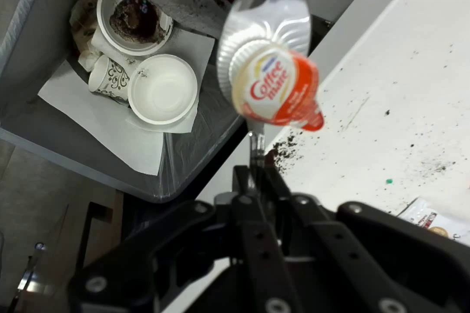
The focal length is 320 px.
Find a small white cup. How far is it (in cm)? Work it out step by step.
Pixel: (108, 83)
Edges: (91, 71), (128, 82)
Size in the image = √((128 - 91)² + (82 - 71)²) = 39 px
True size ≈ 8.6 cm
Distance = focal length · true size / size in the image = 320 · 8.6 / 39 = 70.6 cm
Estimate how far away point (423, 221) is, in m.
0.325
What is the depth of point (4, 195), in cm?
124.5
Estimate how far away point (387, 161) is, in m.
0.284
